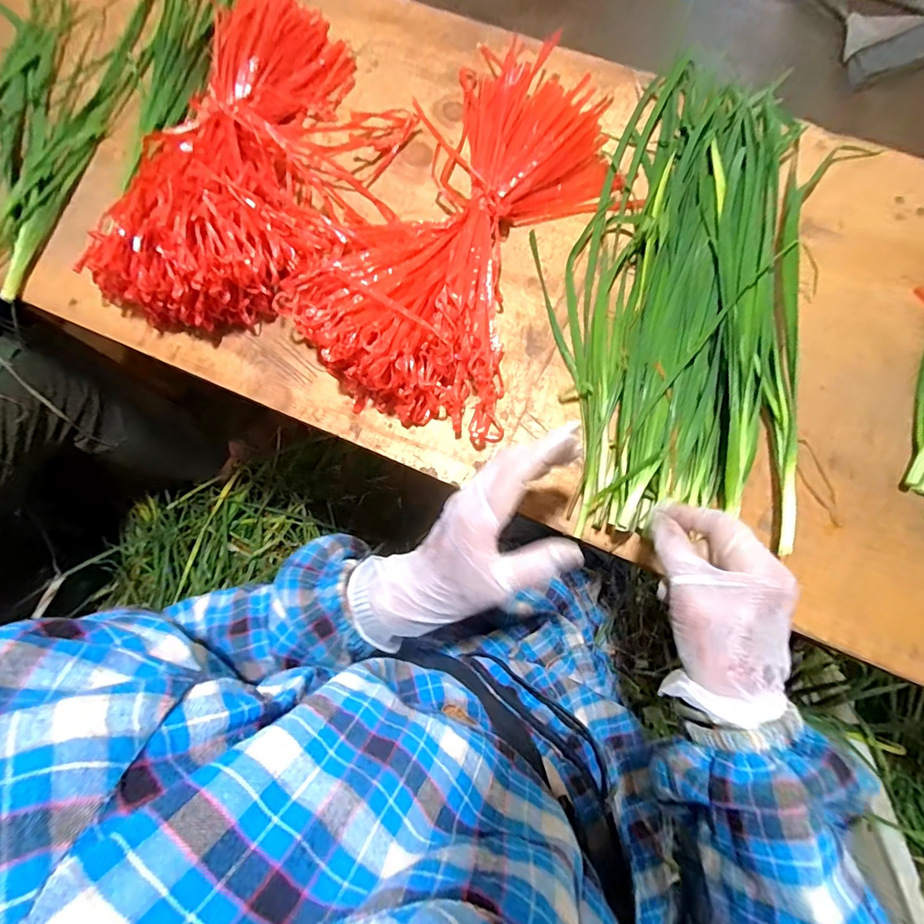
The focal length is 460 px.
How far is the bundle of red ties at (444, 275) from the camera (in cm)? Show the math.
Endpoints: (554, 36), (400, 419)
Actual size ~ 36.5 cm
Size in pixels = sqrt((554 - 400)**2 + (419 - 36)**2) = 413 px
Distance from the camera = focal length * actual size / size in pixels = 460 * 36.5 / 413 = 40.7 cm
